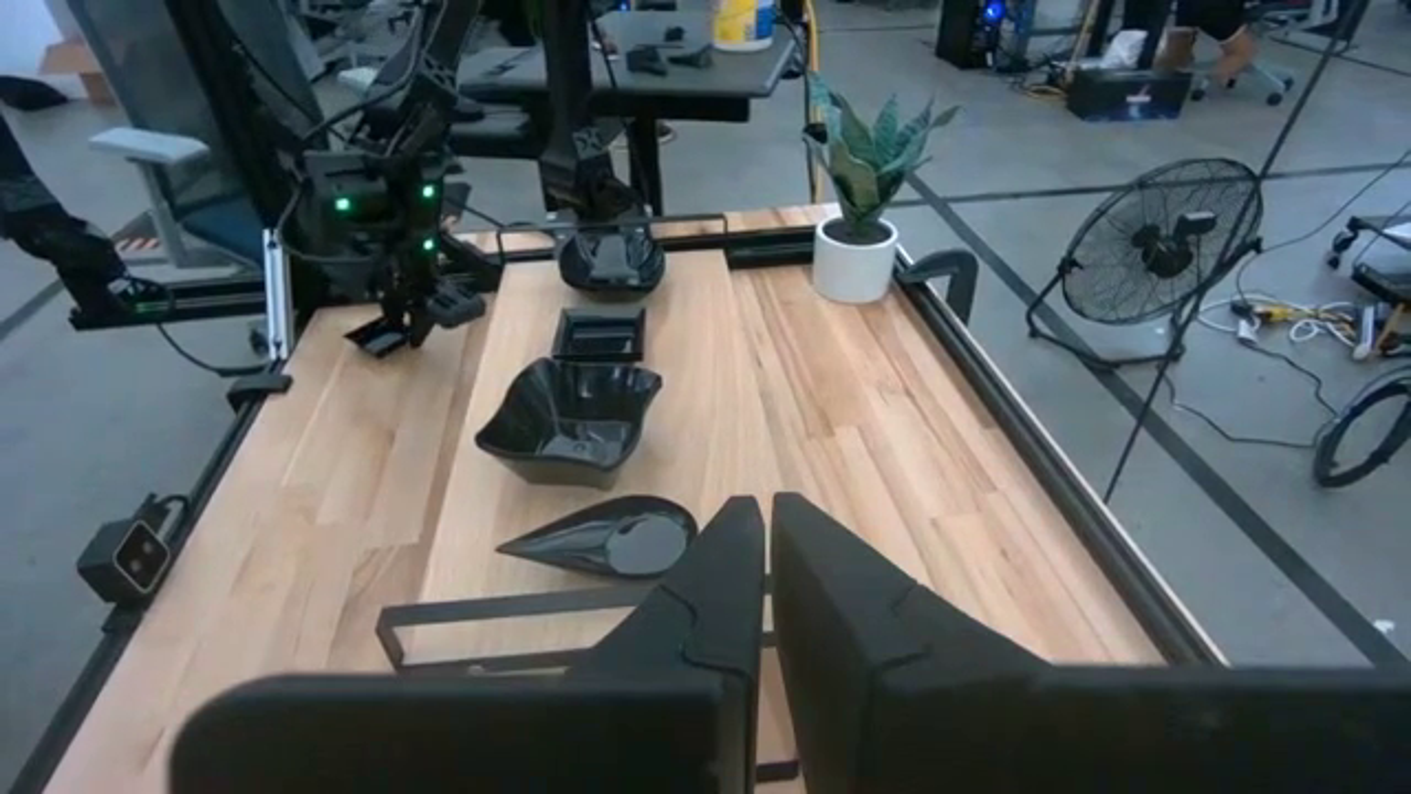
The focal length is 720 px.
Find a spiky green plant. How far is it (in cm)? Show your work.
Pixel: (869, 157)
Opposite edges: (849, 241), (878, 116)
Size in the image = √((878 − 849)² + (241 − 116)²) = 128 px
Physical size ≈ 14.3 cm
Depth = focal length × physical size ÷ size in the image = 720 × 14.3 ÷ 128 = 80.4 cm
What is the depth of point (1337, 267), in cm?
262.1
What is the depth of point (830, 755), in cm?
7.3
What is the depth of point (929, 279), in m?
0.856
